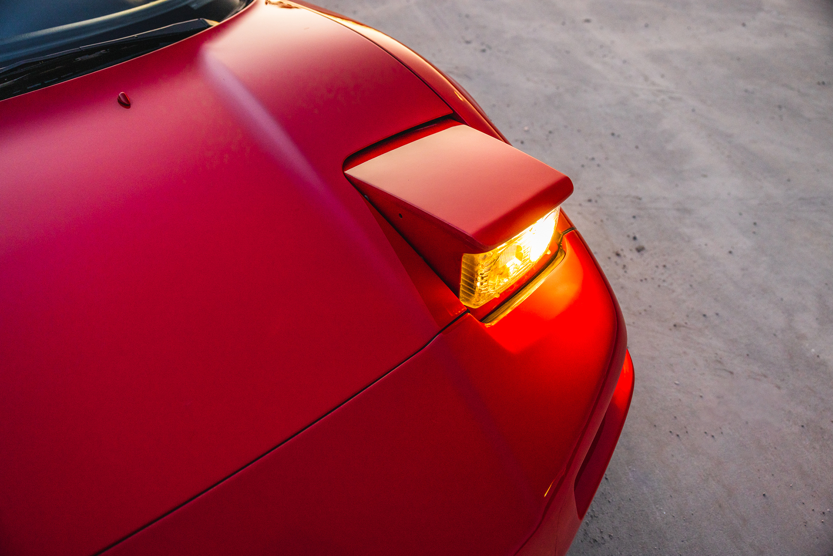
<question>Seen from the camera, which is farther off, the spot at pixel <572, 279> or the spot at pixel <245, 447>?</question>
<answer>spot at pixel <572, 279></answer>
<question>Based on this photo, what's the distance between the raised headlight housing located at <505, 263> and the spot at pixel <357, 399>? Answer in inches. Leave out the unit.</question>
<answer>12</answer>
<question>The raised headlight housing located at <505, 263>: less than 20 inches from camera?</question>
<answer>no</answer>
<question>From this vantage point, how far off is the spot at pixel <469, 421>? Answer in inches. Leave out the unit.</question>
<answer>34</answer>
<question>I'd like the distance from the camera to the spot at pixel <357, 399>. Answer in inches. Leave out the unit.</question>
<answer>33</answer>
